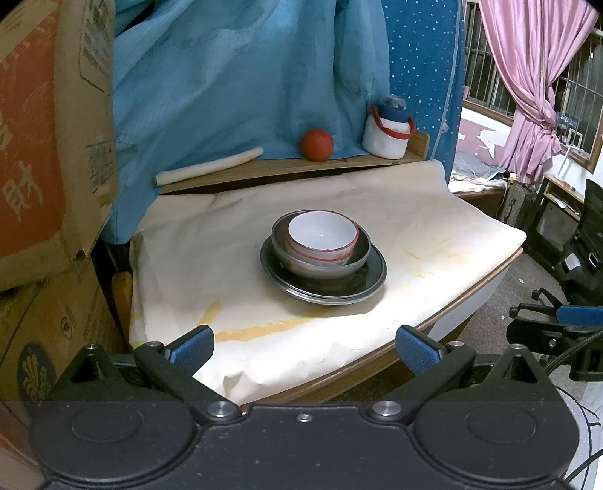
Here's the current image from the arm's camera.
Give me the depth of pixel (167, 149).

The camera is 40 cm from pixel (167, 149).

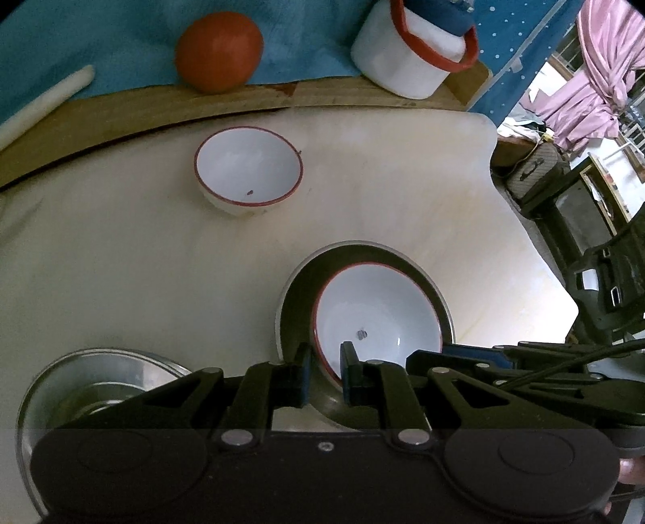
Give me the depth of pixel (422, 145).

The camera is 33 cm from pixel (422, 145).

